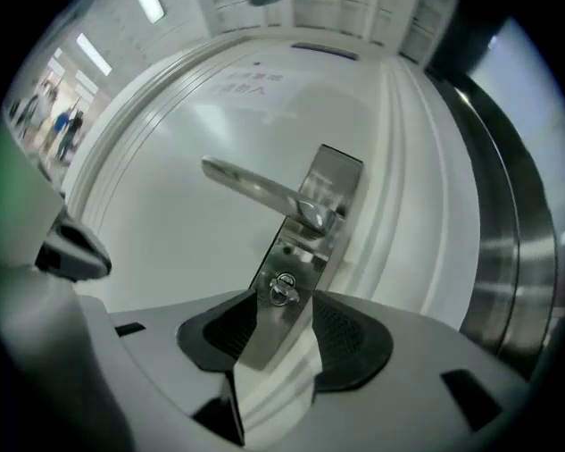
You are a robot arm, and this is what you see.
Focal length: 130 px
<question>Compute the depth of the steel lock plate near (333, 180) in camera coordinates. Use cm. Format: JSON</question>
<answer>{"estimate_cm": 17.0}</answer>
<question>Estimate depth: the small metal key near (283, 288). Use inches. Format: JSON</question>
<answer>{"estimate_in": 5.6}</answer>
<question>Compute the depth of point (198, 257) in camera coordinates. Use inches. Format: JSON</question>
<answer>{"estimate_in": 6.4}</answer>
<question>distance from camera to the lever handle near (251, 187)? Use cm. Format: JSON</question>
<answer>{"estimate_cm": 10.4}</answer>
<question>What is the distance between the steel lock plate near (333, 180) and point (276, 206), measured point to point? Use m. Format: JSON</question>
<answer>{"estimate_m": 0.107}</answer>
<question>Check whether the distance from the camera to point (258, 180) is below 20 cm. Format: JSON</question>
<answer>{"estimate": true}</answer>
